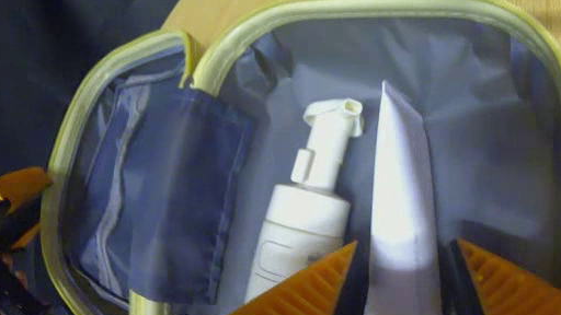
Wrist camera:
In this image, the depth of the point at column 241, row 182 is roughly 233 millimeters.
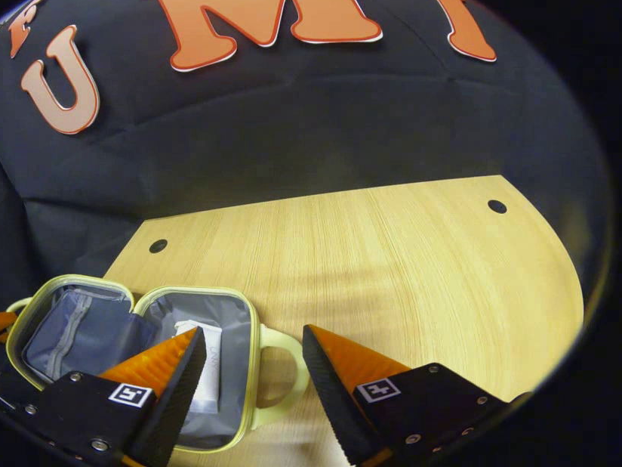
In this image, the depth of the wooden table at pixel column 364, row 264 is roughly 413 millimeters.
